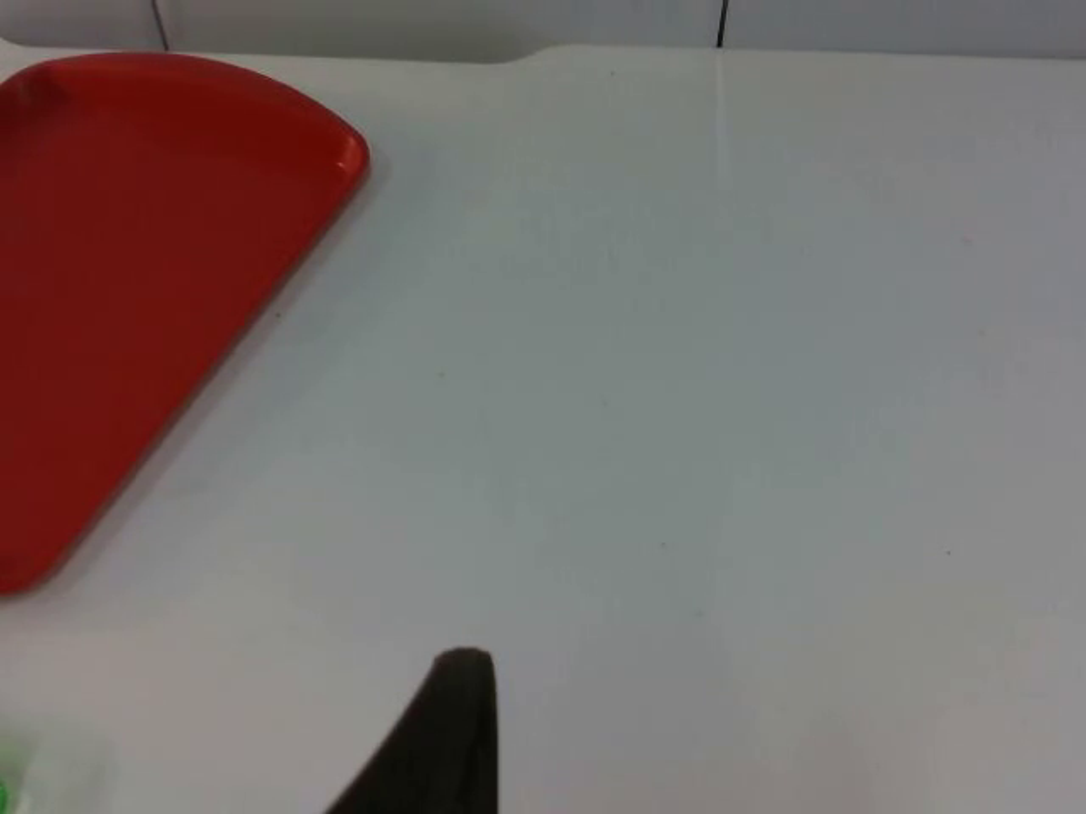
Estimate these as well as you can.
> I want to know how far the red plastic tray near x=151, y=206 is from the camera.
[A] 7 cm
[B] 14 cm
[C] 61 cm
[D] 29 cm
C
